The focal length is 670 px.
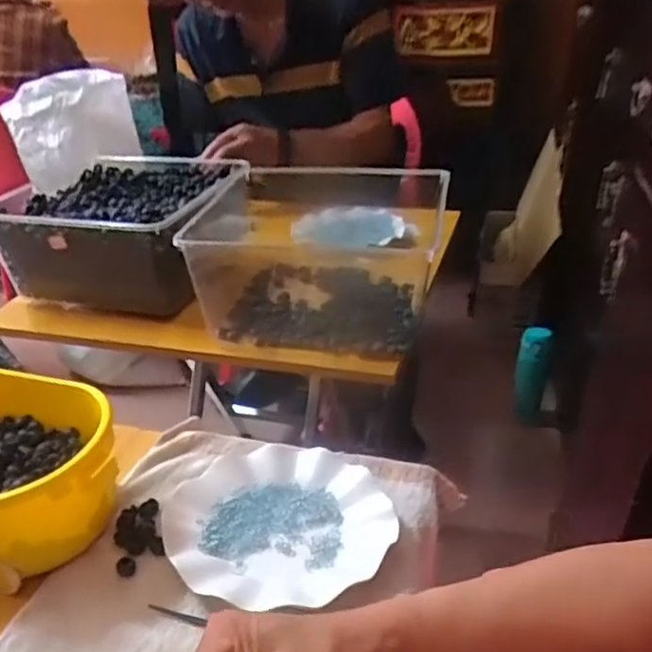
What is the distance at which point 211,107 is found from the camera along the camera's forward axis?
1.605m

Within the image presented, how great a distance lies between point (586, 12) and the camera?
167.4 centimetres

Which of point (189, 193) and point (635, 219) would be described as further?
point (189, 193)

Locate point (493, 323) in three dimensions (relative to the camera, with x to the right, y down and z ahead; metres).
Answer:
(0.411, 0.008, 1.723)

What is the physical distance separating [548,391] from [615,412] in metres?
0.141

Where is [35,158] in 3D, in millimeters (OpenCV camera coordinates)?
(-620, -346, 1452)

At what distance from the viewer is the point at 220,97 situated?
5.054 feet

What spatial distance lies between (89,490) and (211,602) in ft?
0.410

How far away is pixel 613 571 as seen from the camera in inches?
16.24

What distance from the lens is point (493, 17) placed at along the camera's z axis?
1786 mm

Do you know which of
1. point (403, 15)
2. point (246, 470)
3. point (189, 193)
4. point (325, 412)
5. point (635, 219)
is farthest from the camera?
point (403, 15)

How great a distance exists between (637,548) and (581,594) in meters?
0.049

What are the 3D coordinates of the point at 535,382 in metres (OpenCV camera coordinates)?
(0.438, 0.130, 1.452)

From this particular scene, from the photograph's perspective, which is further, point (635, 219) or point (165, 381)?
point (165, 381)

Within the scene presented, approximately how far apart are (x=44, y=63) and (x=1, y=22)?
147mm

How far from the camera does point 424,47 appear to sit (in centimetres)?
180.3

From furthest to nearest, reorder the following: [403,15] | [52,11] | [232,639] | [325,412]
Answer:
[52,11]
[403,15]
[325,412]
[232,639]

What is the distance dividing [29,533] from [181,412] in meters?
1.306

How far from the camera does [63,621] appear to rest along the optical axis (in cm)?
45.8

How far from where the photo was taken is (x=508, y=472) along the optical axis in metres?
1.493

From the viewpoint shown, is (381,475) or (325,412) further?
(325,412)

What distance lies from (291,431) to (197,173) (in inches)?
23.32

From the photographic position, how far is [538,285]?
1.681 meters
